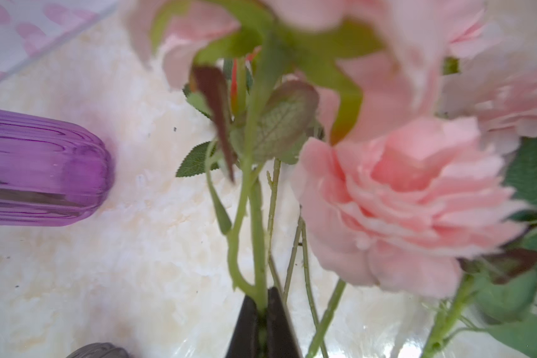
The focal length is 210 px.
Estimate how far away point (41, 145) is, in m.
0.185
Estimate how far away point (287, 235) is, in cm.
19.5
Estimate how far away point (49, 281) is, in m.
0.261
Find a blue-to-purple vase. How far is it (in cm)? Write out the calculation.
Position in the image: (36, 167)
Opposite edges: (33, 225), (37, 116)
Size in pixels = sqrt((37 - 33)**2 + (225 - 116)**2) = 109 px
True size ~ 9.6 cm
Depth = focal length * true size / size in pixels = 210 * 9.6 / 109 = 18.5 cm
